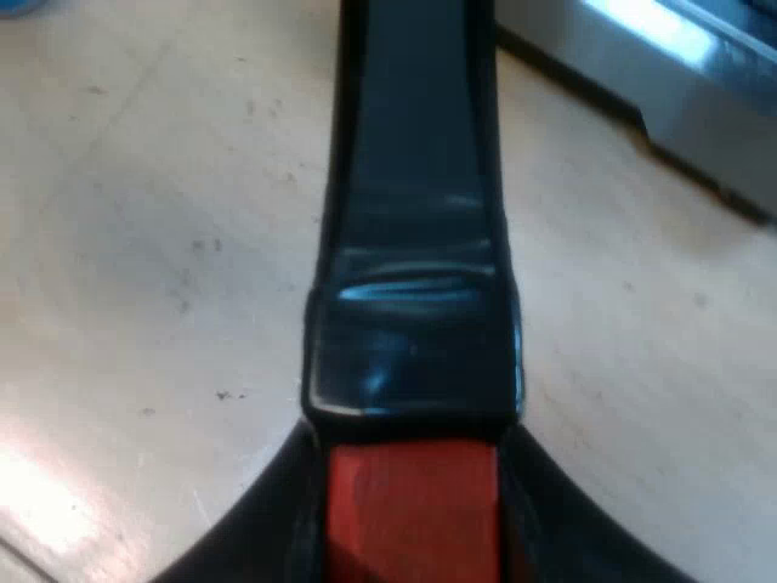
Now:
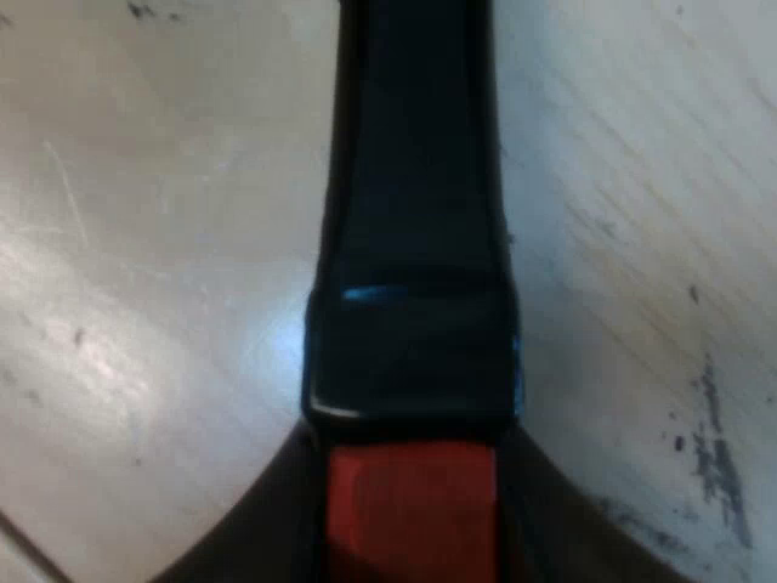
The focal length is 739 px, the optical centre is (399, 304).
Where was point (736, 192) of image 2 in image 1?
hidden
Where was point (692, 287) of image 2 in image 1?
hidden
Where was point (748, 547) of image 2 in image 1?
out of view
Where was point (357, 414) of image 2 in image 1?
moved
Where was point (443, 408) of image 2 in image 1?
moved
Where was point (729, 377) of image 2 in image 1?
hidden
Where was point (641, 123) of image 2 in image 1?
hidden
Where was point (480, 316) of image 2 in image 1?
moved
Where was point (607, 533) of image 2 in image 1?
on the gripper
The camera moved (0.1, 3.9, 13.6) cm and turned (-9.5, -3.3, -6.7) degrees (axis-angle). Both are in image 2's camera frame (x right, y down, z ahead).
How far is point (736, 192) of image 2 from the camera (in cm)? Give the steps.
Match in image 1: hidden, so can't triangulate
Estimated depth ≈ 13.7 cm
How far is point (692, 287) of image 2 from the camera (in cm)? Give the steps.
Match in image 1: hidden, so can't triangulate
Estimated depth ≈ 13.6 cm
